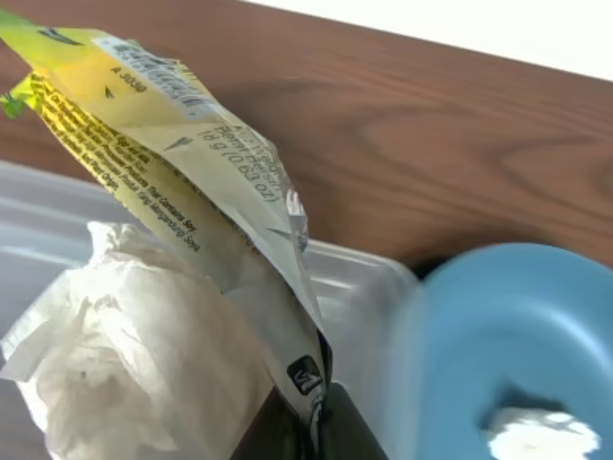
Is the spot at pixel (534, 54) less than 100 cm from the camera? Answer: Yep
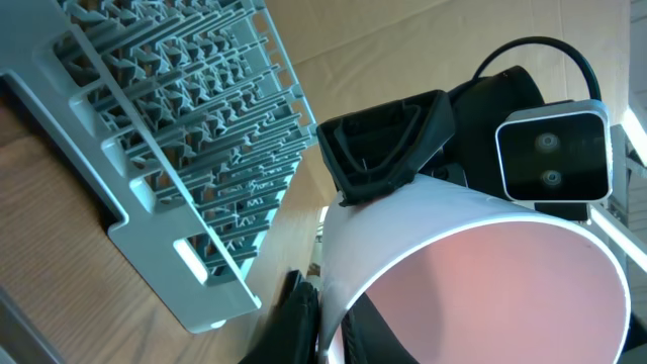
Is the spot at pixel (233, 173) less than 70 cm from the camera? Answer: Yep
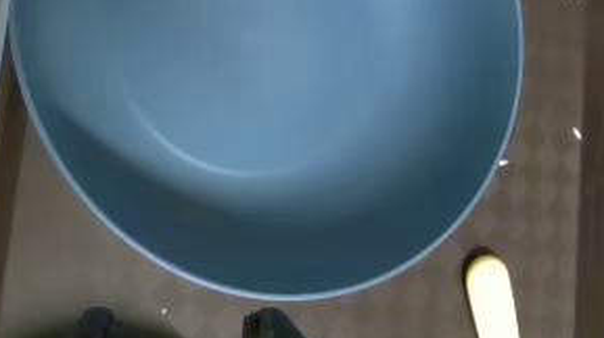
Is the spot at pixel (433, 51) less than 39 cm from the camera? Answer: Yep
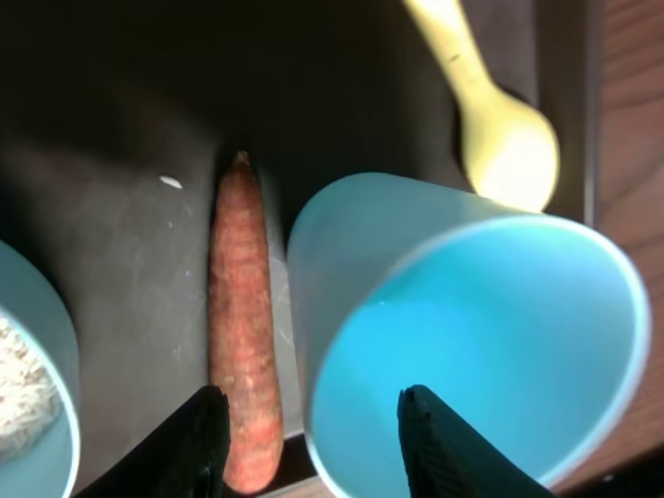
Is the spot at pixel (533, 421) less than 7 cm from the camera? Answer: Nope
